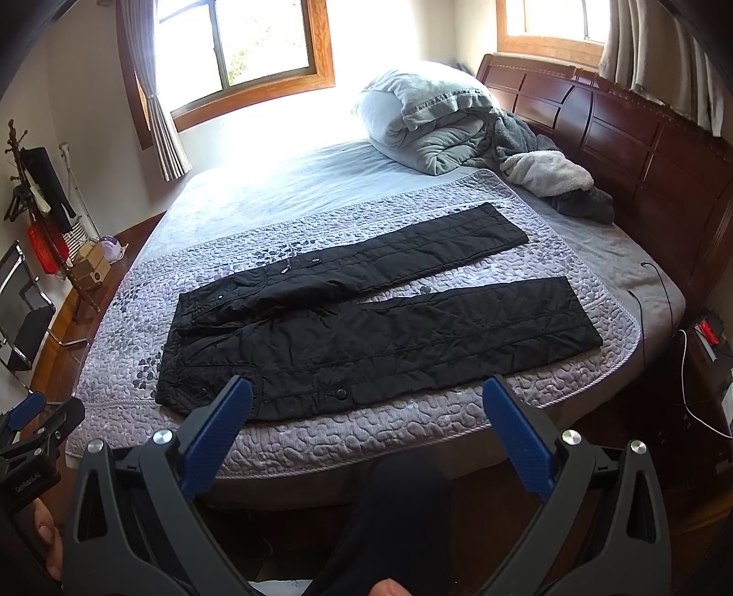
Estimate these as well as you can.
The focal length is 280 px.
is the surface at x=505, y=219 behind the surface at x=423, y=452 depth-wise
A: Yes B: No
A
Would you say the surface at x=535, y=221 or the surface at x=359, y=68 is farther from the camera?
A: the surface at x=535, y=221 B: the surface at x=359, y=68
B
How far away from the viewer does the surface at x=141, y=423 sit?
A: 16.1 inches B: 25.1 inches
A
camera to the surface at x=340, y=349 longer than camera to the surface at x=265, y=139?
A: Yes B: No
B
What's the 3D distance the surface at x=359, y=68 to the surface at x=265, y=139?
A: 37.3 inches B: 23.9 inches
A
